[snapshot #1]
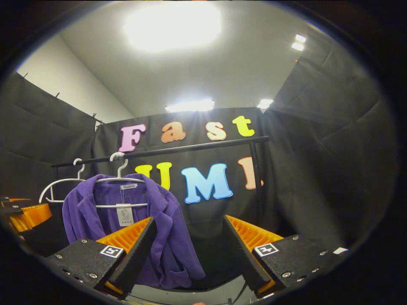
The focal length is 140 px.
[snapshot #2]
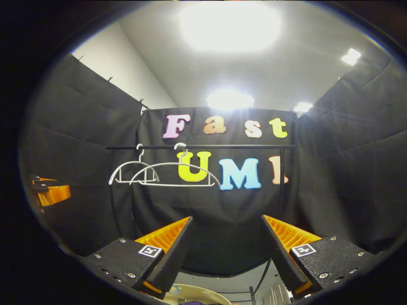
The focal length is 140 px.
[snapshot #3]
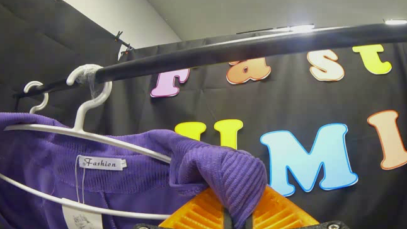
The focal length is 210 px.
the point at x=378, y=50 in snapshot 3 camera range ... 72.8 cm.
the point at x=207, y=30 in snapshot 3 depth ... 273.8 cm.
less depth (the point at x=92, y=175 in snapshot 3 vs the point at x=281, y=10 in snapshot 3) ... The point at x=92, y=175 in snapshot 3.
